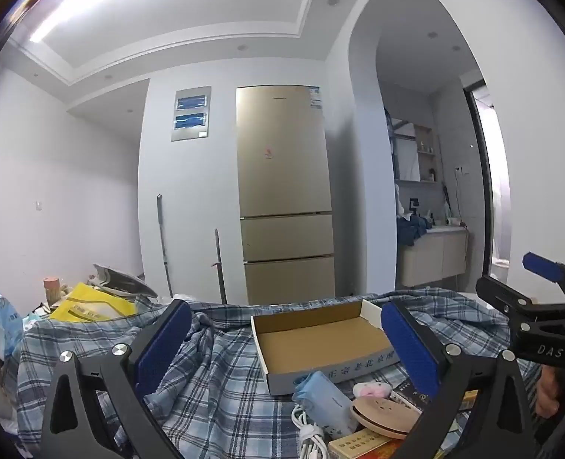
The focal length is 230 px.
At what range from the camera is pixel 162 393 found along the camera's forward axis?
0.19 meters

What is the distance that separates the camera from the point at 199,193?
1694 millimetres

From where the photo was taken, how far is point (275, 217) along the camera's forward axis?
1.26 meters

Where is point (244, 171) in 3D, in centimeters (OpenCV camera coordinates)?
(-21.0, -32.3, 122.9)

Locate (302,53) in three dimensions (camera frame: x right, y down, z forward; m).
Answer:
(0.174, -1.620, 1.630)

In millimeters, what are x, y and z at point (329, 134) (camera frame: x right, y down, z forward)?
(392, -805, 1788)

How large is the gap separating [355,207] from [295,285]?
68.9cm

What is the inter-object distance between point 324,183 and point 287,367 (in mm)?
1118

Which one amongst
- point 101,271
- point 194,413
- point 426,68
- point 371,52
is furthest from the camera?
point 426,68

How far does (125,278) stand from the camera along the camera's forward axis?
51.0 centimetres

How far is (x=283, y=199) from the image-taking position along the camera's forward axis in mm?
1260

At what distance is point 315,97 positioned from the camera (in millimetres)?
1244

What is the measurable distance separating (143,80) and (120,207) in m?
1.92

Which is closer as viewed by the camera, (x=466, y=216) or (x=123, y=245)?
(x=466, y=216)

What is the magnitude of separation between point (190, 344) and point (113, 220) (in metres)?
3.23

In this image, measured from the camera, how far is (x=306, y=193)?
4.172 feet

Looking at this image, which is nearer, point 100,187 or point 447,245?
point 447,245

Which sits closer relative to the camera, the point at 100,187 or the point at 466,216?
the point at 466,216

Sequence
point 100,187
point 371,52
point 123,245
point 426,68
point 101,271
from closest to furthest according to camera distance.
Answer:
point 101,271 < point 371,52 < point 426,68 < point 100,187 < point 123,245

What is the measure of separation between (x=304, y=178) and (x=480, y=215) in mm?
1652

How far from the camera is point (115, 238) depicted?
8.600 ft

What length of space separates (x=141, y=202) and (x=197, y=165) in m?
0.57

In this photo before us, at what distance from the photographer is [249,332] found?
420mm
